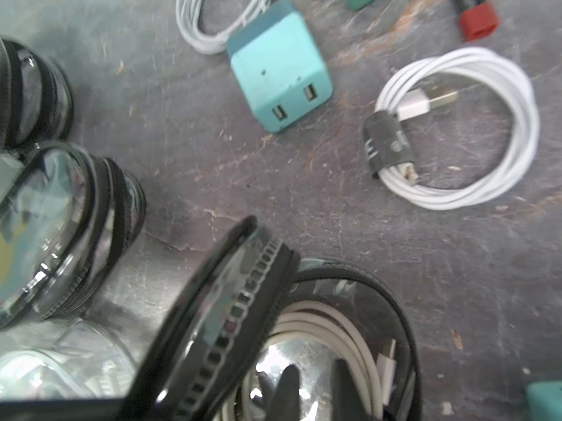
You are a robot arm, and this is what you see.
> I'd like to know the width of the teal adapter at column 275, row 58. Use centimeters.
4.1
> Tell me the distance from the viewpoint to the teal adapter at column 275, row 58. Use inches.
5.3
